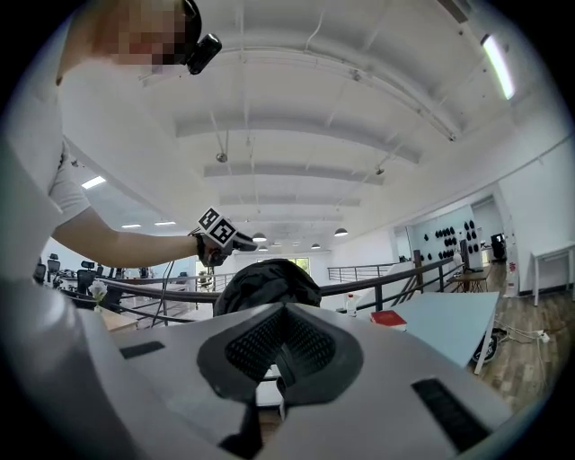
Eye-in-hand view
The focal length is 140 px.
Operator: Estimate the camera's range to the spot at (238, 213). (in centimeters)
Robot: 554.3 cm
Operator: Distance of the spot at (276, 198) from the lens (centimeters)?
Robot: 482.4 cm
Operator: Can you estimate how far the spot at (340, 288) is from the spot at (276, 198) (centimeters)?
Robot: 430.2 cm
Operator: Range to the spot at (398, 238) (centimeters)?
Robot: 476.6 cm
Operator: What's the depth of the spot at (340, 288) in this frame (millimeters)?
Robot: 995 mm
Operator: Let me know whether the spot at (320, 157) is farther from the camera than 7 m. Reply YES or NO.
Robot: NO
